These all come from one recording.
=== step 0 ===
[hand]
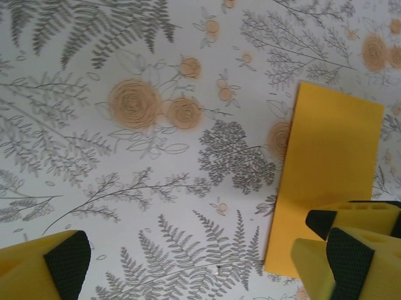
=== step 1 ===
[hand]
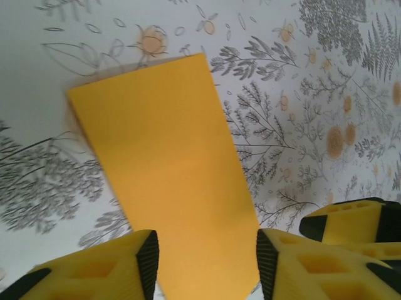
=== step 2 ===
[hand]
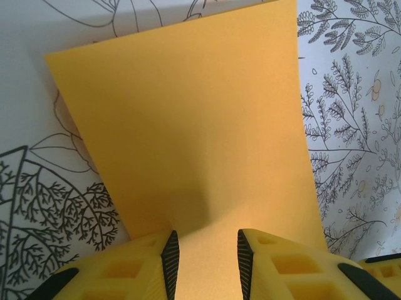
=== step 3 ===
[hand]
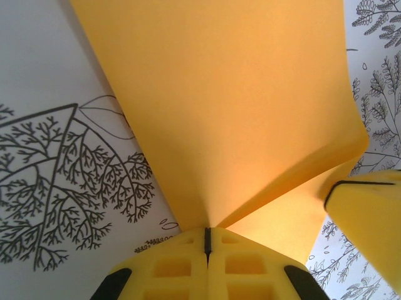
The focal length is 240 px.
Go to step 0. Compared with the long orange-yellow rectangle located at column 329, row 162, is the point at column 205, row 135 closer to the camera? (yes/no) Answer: Yes.
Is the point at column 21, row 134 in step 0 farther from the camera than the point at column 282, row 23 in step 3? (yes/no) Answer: Yes.
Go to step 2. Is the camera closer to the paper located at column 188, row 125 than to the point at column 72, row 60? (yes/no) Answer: No.
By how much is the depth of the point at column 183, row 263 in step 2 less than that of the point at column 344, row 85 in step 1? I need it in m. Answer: 0.197 m.
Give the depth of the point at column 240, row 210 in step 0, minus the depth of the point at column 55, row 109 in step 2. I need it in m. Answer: 0.162 m.
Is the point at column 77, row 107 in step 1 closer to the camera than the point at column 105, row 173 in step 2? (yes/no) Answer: No.
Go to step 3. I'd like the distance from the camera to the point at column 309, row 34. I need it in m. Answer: About 0.091 m.
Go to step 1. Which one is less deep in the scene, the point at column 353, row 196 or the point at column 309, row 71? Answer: The point at column 309, row 71.
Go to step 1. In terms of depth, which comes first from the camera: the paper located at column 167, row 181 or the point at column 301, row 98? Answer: The paper located at column 167, row 181.
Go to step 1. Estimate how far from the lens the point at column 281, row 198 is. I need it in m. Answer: About 0.234 m.
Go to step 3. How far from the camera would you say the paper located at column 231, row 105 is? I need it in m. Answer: About 0.083 m.
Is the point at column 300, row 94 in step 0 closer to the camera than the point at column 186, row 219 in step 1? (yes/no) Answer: No.
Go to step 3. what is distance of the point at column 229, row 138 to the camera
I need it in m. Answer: About 0.086 m.
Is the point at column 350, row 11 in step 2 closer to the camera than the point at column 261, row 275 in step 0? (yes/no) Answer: Yes.
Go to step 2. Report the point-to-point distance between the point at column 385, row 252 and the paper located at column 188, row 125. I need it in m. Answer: About 0.249 m.
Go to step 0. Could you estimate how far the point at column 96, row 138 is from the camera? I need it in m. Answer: About 0.183 m.
